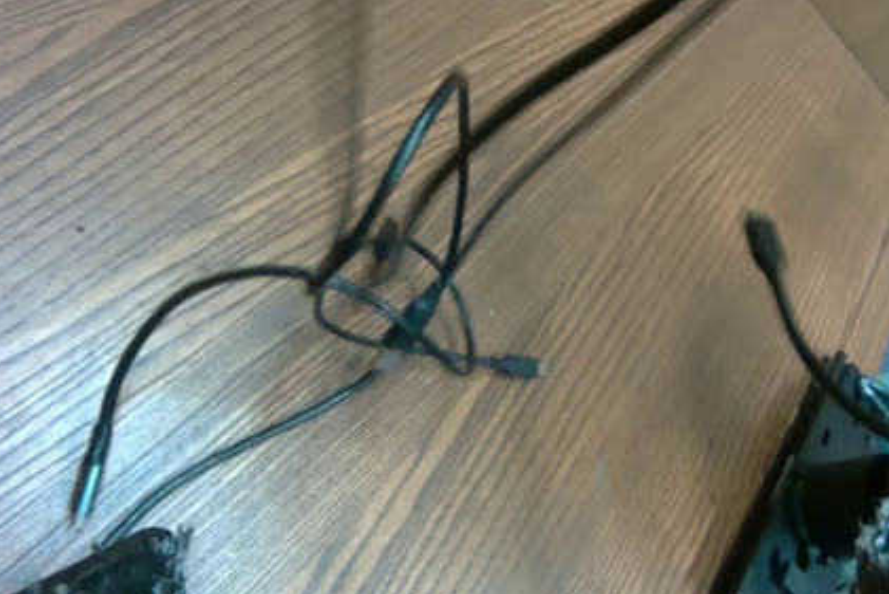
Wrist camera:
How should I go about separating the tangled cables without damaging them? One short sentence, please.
Loosen the loops gently and ease the ends back through rather than yanking on them.
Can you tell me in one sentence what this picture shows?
It shows a tangle of dark cables with small connectors on a brown wood-grain surface, with another cable end and part of some equipment at the right.
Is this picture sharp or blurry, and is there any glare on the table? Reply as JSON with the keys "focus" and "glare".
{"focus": "blurry", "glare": true}
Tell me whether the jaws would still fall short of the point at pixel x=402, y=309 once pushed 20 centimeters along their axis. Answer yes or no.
yes
